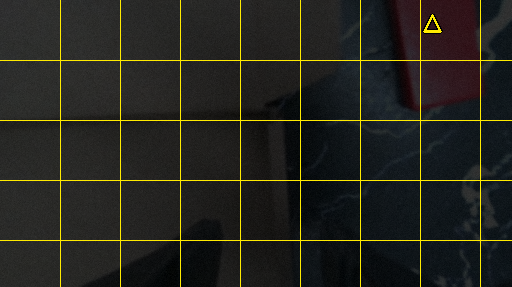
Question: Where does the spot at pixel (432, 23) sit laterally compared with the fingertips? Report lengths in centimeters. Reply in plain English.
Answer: With respect to the gripper tips, the lateral displacement of the spot at pixel (432, 23) is 6.2 cm to the right.

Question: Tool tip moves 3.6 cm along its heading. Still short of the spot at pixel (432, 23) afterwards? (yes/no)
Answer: Yes

